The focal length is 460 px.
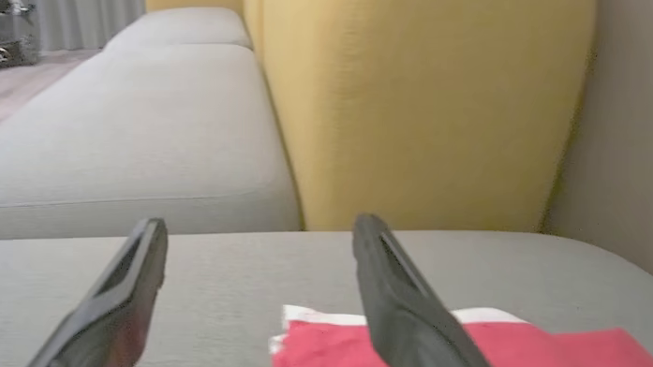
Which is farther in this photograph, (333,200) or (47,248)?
(333,200)

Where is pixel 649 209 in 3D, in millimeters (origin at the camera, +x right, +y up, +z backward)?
(334, -28, -531)

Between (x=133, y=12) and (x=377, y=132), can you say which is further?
(x=133, y=12)

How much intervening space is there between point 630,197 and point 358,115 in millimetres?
307

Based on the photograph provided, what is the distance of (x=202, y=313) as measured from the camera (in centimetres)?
33.1

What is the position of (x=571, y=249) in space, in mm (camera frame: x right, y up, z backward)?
(243, -67, -501)

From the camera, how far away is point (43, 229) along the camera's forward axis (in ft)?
1.828

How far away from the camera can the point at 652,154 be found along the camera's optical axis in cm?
52.5

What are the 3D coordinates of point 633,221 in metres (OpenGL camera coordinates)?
(0.329, -0.042, -0.548)

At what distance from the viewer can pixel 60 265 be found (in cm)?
38.2

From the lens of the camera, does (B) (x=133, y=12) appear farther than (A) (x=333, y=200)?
Yes

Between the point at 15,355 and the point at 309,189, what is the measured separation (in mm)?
424

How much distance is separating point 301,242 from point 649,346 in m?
0.281

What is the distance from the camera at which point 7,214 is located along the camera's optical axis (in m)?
0.553

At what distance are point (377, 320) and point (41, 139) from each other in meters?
0.756

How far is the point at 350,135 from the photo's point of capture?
55.5 cm

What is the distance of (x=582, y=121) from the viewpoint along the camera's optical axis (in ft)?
1.995

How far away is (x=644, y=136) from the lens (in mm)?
534

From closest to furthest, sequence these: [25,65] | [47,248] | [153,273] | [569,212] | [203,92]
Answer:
[153,273]
[47,248]
[569,212]
[203,92]
[25,65]

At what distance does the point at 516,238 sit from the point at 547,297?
0.385ft

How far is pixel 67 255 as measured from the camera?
1.312ft

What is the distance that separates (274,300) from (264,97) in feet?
2.486

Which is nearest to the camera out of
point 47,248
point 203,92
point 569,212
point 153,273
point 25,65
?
point 153,273
